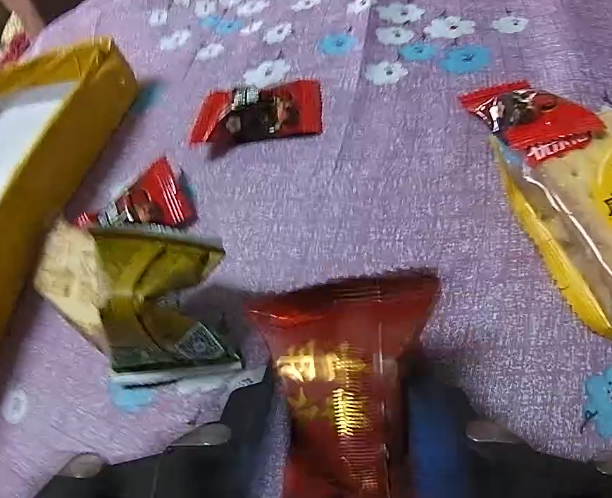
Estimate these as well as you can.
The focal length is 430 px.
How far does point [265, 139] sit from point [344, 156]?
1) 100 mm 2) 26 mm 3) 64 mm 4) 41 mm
4

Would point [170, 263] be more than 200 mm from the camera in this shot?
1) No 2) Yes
1

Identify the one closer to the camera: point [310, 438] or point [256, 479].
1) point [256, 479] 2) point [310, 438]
1

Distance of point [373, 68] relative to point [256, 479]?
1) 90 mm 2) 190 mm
2

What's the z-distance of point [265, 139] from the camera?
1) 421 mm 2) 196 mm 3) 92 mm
2

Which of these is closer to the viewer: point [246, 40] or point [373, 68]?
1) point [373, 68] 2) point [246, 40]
1

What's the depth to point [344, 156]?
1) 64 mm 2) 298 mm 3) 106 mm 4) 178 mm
4

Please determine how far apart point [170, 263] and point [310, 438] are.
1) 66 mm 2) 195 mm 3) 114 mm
1

